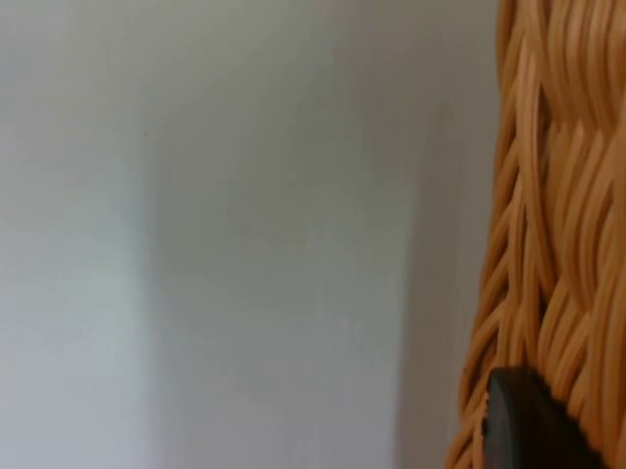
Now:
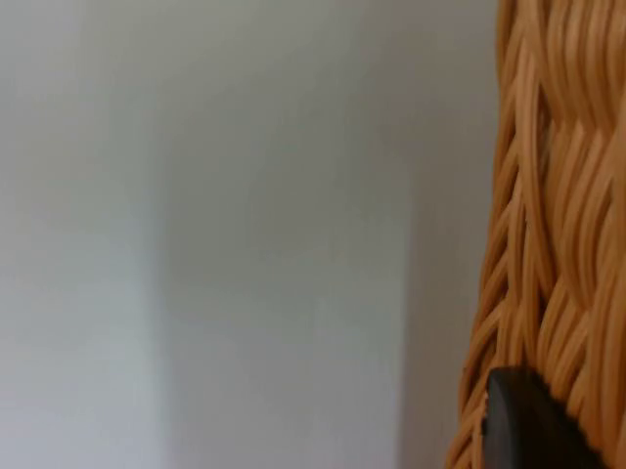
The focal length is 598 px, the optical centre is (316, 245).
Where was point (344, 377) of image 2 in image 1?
[439, 250]
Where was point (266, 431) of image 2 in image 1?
[365, 291]
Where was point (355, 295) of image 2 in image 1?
[460, 169]
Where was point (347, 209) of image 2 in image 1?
[466, 78]
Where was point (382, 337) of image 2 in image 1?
[477, 216]
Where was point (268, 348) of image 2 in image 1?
[378, 208]
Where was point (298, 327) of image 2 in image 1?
[407, 192]
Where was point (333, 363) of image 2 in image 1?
[431, 235]
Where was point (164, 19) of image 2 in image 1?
out of view
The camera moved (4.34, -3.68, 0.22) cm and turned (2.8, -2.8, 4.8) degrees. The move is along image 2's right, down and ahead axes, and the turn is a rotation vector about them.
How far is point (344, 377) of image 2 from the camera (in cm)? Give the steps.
Match in image 1: (439, 250)
Lens distortion: small
Without the rotation = (439, 250) rotated by (-2.8, 2.8, -4.8) degrees = (471, 268)
Shift in x = 471 - 344 = 127 px
Pixels from centre = 471 - 316 = 155 px
Depth = (focal length · move right - pixels from centre · move ahead) / shift = (598 · 4.34 - 155 · 0.22) / 127 = (2595.32 - 34.1) / 127 = 2561.22 / 127 = 20.2 cm
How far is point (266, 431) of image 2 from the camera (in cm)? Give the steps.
Match in image 1: (365, 291)
Lens distortion: small
Without the rotation = (365, 291) rotated by (-2.8, 2.8, -4.8) degrees = (400, 315)
Shift in x = 400 - 266 = 134 px
Pixels from centre = 400 - 316 = 84 px
Depth = (focal length · move right - pixels from centre · move ahead) / shift = (598 · 4.34 - 84 · 0.22) / 134 = (2595.32 - 18.48) / 134 = 2576.84 / 134 = 19.2 cm
